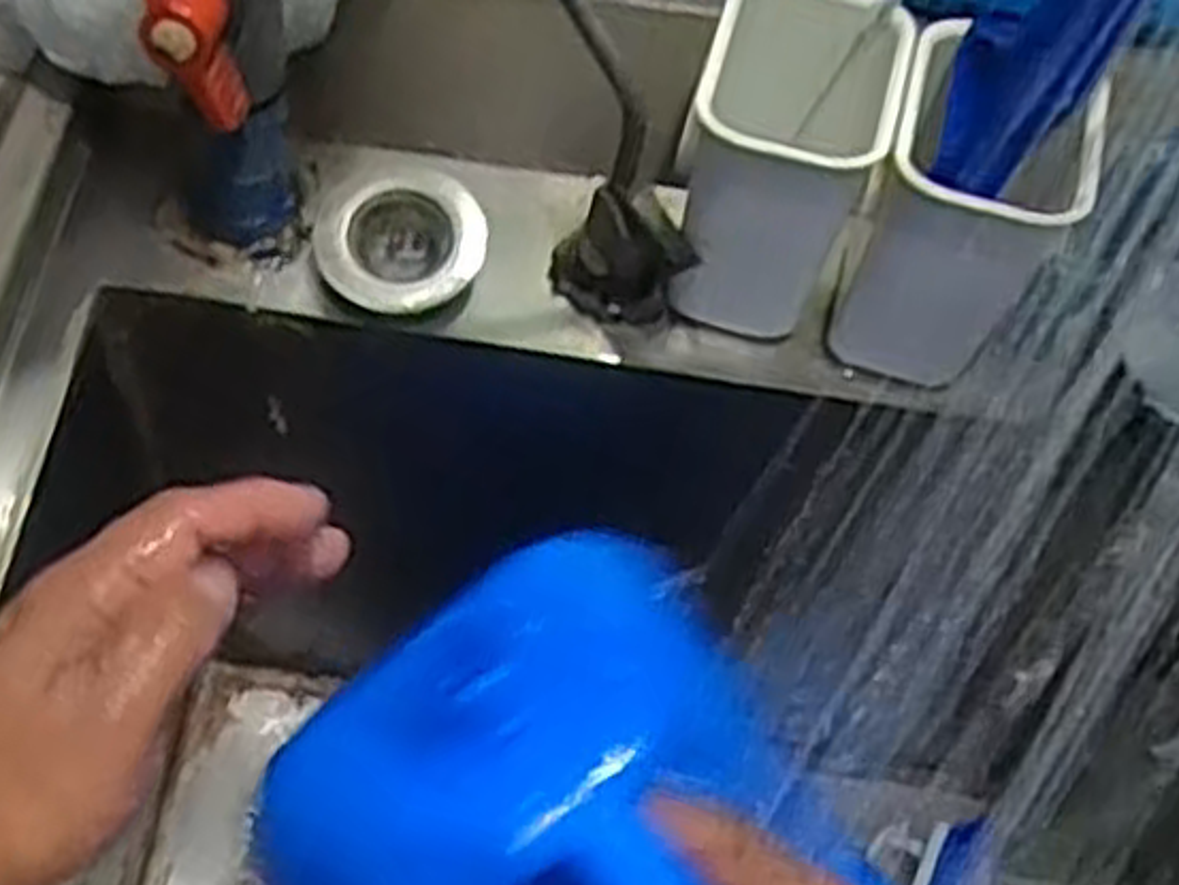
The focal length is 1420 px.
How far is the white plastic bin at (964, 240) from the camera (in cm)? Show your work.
Endpoints: (969, 20), (856, 371)
Actual size: about 14.7 cm
Size in the image = sqrt((969 - 856)^2 + (371 - 20)^2) = 369 px
Depth = focal length * actual size / size in the image = 1420 * 14.7 / 369 = 56.6 cm
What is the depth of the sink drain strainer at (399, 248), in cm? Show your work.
Endpoints: (311, 238), (488, 238)
Actual size: about 7.8 cm
Size in the image = 488 - 311 = 177 px
Depth = focal length * actual size / size in the image = 1420 * 7.8 / 177 = 62.6 cm
